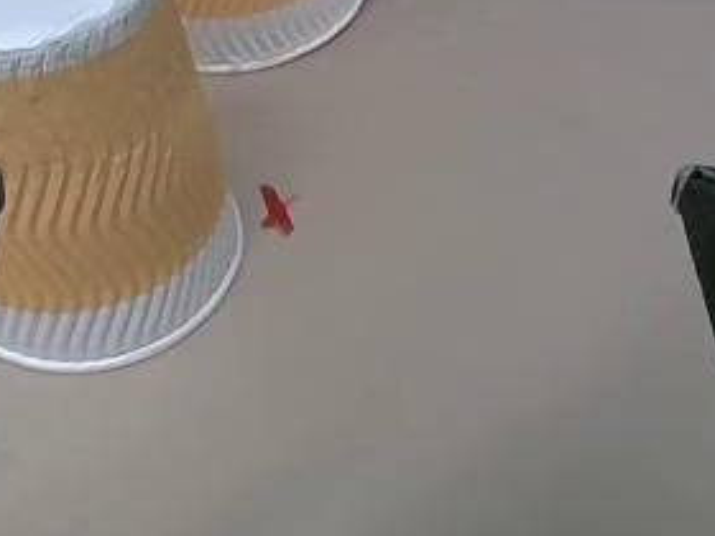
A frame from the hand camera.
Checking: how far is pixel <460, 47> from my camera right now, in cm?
27.7 cm
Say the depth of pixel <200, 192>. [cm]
21.2 cm
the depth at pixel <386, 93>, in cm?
26.6 cm
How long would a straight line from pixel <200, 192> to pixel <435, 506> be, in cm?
7.8 cm
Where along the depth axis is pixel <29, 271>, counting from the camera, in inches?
7.9 in
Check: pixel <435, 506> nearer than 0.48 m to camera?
Yes
